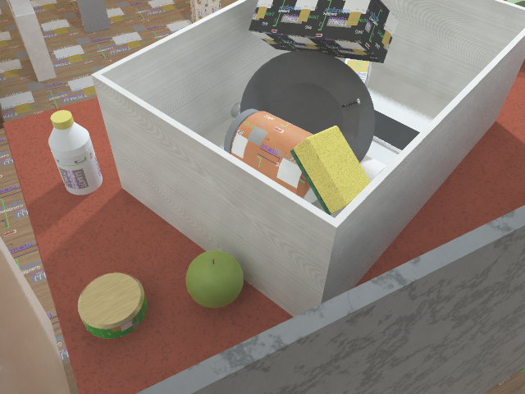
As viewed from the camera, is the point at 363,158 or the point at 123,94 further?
the point at 363,158

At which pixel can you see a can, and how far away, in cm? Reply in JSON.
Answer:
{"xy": [112, 305], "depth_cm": 63.4}

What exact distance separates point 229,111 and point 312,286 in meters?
0.460

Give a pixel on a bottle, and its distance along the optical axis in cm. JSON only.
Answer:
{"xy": [74, 154], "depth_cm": 74.9}

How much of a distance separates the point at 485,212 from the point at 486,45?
1.026 feet

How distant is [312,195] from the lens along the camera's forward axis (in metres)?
0.649

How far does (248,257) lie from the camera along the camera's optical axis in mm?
656

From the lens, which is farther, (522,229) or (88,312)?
(88,312)

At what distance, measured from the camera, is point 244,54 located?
0.887m

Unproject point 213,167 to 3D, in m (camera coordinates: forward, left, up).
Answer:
(0.584, 0.058, 0.036)

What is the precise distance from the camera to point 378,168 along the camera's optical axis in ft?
2.475

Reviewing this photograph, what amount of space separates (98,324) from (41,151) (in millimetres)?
405

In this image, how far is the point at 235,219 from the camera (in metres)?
0.623

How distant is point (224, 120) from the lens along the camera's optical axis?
94.1cm

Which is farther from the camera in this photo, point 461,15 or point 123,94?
point 461,15

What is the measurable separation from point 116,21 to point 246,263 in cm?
228.6

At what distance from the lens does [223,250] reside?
69.8 centimetres

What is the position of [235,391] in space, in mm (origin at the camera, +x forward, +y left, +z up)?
(426, 23, -168)

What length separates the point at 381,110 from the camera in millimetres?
978
